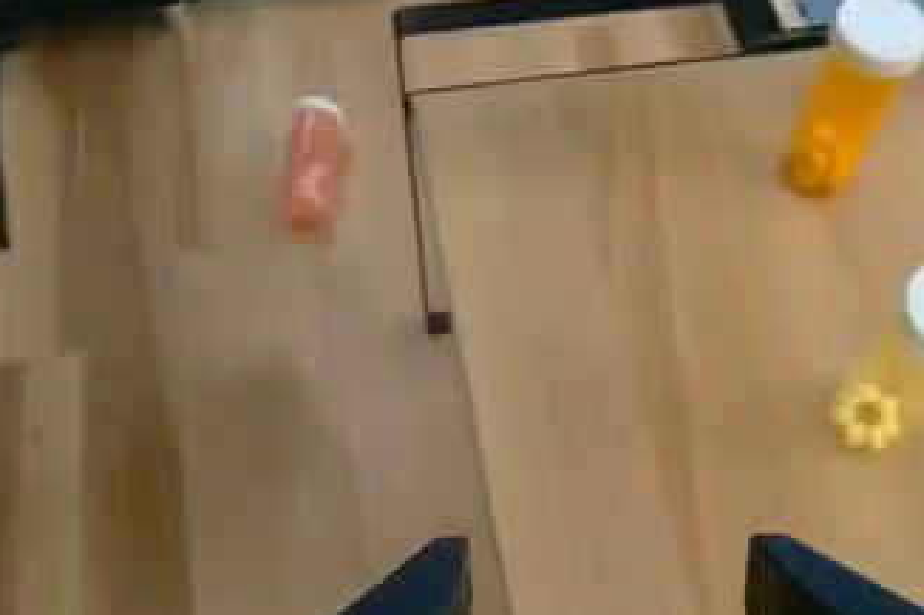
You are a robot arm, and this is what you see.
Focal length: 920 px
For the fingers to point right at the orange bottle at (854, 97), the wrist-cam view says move up.
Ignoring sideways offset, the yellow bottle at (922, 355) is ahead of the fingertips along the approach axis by 10.8 cm.
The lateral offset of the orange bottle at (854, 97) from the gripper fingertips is 8.0 cm to the right.
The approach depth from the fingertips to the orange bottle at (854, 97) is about 18.4 cm.
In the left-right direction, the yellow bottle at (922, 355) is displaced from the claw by 7.8 cm to the right.
